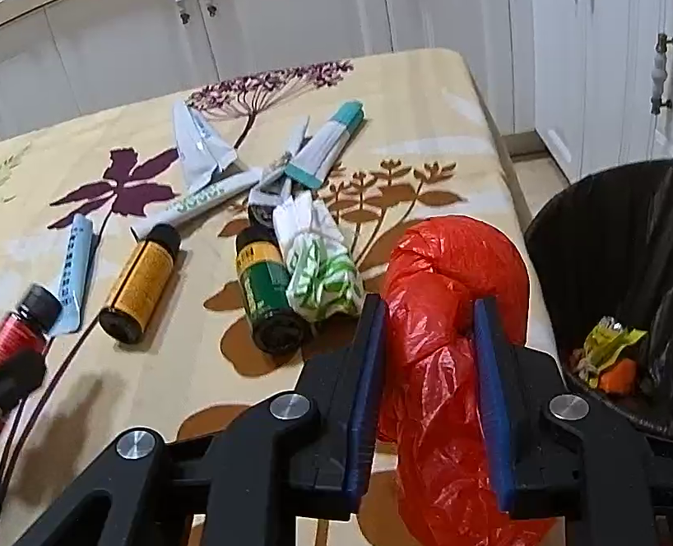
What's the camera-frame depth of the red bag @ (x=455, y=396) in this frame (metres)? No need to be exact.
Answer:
Looks like 0.10 metres.
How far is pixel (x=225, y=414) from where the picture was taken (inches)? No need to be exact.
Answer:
It's roughly 8 inches from the lens.
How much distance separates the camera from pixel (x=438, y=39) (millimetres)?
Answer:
The camera is 1098 millimetres from pixel (x=438, y=39).
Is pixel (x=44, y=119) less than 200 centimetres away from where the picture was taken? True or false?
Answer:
true
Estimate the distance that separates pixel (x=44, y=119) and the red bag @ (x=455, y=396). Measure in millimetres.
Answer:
They're about 1501 millimetres apart.
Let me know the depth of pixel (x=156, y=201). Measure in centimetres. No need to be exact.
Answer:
Roughly 33 centimetres.
